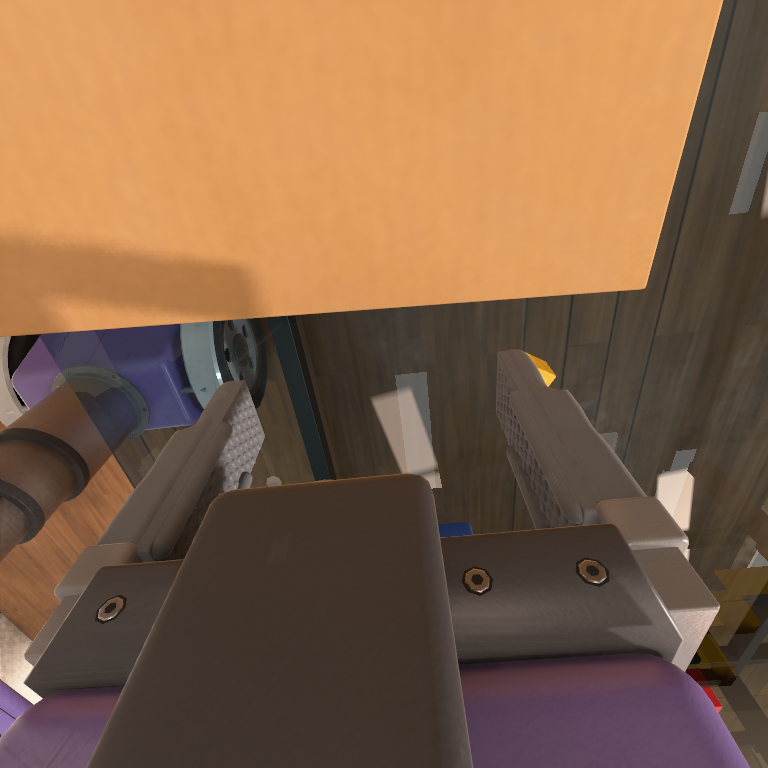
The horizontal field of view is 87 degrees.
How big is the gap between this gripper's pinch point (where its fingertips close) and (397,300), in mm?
63

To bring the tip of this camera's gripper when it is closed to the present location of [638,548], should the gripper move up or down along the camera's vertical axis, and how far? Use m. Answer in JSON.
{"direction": "down", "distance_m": 0.026}

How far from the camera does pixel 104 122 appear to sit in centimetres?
16.0

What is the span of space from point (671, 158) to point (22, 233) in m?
0.29

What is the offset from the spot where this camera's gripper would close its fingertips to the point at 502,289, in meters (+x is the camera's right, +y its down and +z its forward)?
(0.062, -0.051, 0.040)

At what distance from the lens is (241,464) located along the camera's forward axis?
5.60 inches

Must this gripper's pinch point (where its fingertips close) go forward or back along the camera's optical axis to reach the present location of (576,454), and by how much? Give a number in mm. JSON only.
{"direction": "back", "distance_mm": 61}

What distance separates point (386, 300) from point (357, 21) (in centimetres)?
10.6

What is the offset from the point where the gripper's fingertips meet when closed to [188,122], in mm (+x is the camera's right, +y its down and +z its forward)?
(-74, -109, 3)

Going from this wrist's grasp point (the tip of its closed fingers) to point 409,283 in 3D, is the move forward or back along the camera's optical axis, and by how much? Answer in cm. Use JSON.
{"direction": "forward", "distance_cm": 3.8}

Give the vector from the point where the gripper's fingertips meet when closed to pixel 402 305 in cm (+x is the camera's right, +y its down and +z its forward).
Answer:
(1.3, -4.4, 4.4)

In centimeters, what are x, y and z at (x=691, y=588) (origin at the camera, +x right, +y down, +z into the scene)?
(5.2, 3.5, 6.8)

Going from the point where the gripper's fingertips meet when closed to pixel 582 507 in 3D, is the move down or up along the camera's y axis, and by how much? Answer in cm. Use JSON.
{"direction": "down", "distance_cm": 2.1}

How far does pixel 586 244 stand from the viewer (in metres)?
0.19

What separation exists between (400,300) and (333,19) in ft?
0.36

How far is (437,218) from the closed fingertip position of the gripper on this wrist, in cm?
8.7

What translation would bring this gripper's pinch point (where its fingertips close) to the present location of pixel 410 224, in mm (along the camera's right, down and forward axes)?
(16, -77, 24)

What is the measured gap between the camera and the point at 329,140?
164 mm

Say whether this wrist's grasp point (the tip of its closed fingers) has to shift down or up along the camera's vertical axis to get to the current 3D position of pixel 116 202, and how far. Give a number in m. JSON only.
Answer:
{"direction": "up", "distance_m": 0.084}

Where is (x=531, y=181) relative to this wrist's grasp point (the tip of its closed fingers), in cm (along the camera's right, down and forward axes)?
(6.8, -9.2, 1.5)
